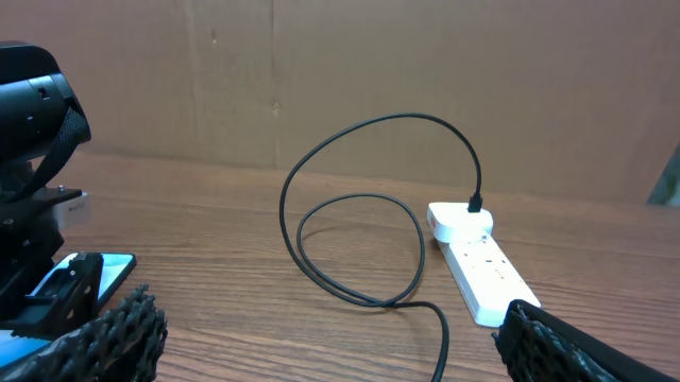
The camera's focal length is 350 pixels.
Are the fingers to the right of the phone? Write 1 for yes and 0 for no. 1
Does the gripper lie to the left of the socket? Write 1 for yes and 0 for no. 1
